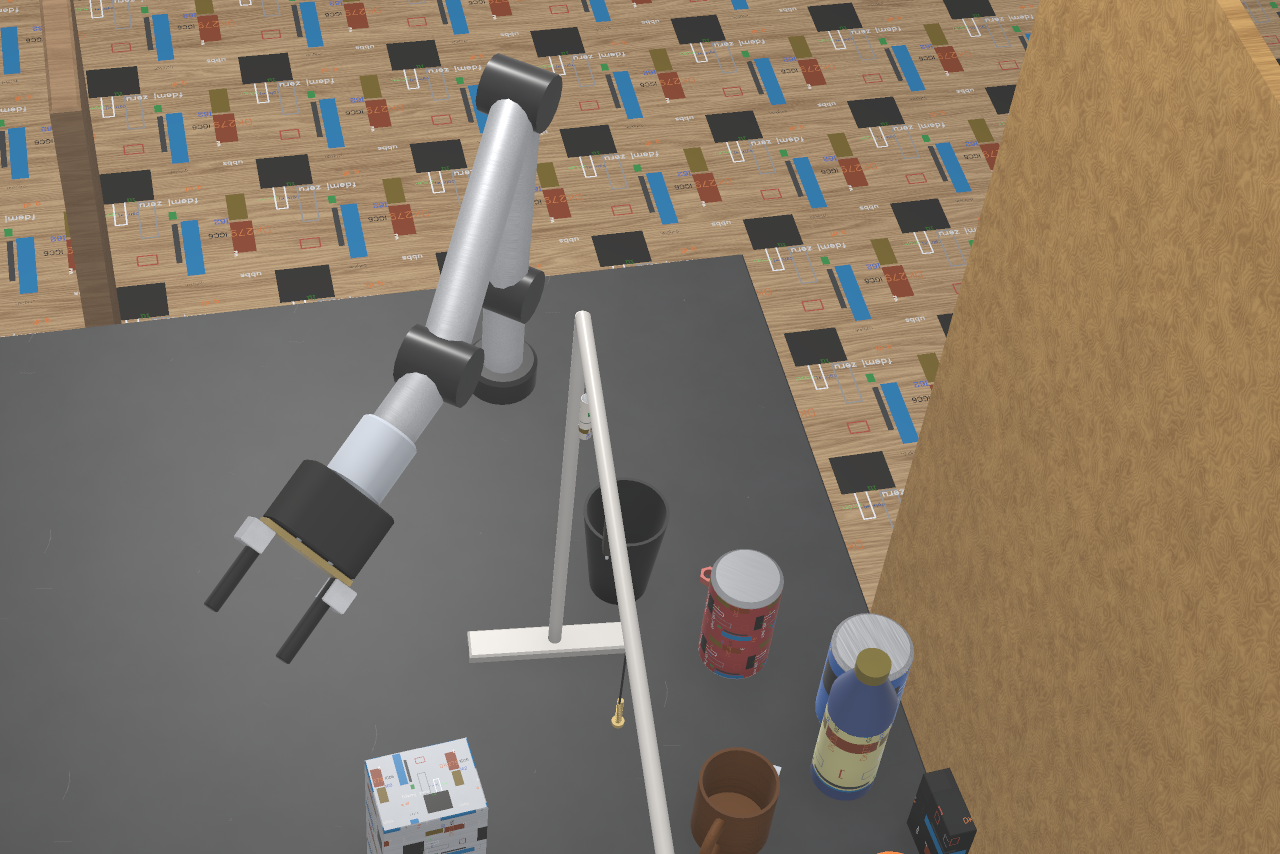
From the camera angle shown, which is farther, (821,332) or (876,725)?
(821,332)

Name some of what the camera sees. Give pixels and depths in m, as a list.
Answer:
- can (740, 613): 1.968 m
- cup (639, 530): 2.094 m

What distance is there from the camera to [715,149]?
3901 millimetres

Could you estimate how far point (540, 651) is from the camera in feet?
6.699

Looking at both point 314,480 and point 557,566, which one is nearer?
point 314,480

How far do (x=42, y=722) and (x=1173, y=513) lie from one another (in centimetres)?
105.6

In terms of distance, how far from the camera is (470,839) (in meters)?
1.787

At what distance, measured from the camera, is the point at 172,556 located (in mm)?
2092

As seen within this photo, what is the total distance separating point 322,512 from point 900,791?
1.917 ft

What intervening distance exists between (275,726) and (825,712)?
49.3cm

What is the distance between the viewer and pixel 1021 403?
2.416 m

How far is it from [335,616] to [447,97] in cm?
202.1

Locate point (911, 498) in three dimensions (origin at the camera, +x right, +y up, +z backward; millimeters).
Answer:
(347, -91, -2824)

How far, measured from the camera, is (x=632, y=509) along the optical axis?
2.080 m

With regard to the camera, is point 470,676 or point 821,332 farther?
point 821,332

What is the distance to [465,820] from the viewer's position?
176.0 centimetres

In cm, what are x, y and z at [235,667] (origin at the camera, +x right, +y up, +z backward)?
(-37.0, -22.0, -201.8)

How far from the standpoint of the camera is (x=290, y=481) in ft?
6.059
